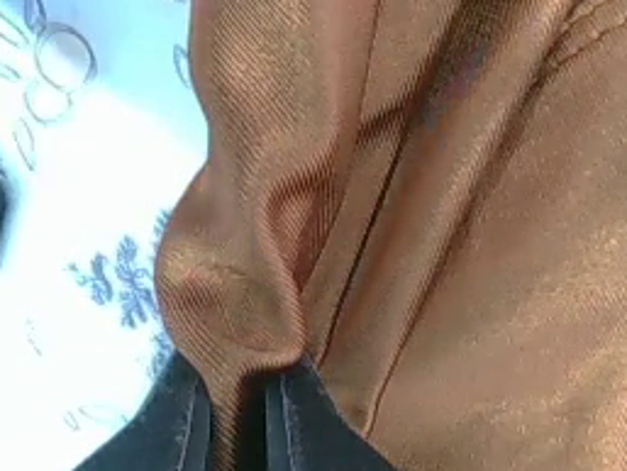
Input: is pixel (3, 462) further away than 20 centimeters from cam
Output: No
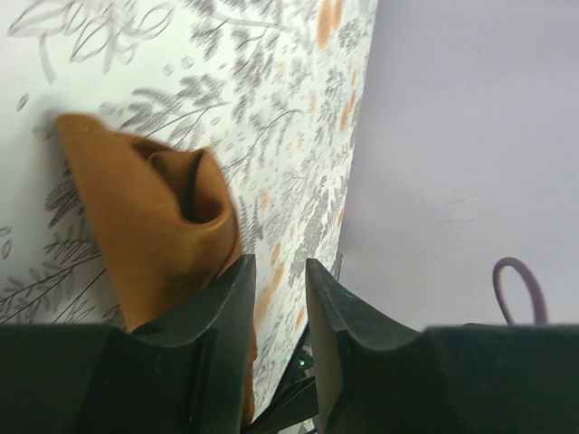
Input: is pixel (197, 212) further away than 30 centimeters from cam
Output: No
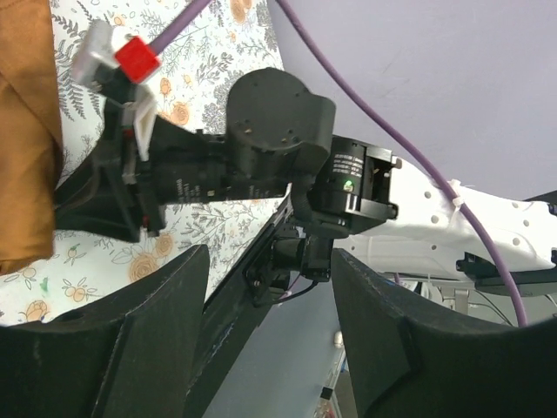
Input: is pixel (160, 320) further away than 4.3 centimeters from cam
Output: Yes
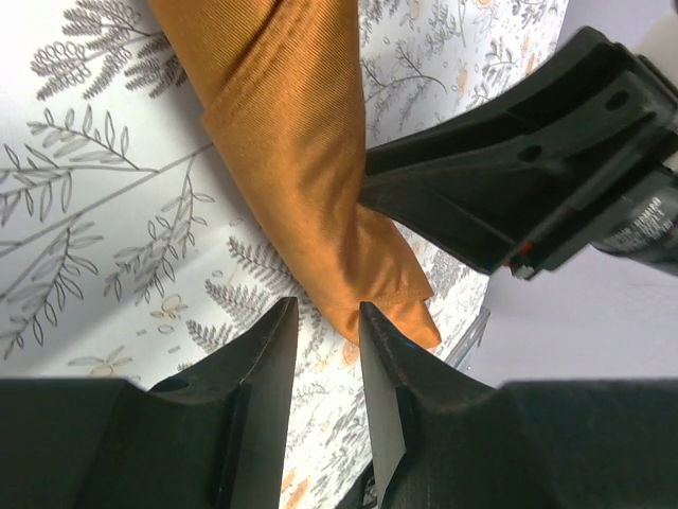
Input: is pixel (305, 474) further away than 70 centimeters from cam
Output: No
